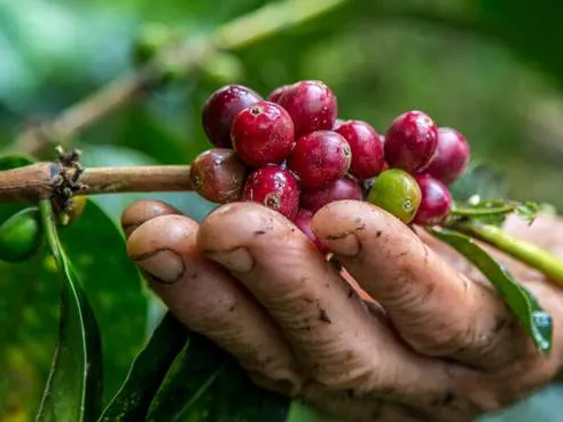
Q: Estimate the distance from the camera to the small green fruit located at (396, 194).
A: Depth: 314 mm.
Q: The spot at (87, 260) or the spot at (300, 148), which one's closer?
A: The spot at (300, 148) is closer to the camera.
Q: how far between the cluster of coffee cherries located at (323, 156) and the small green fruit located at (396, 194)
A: Roughly 20 mm in a straight line.
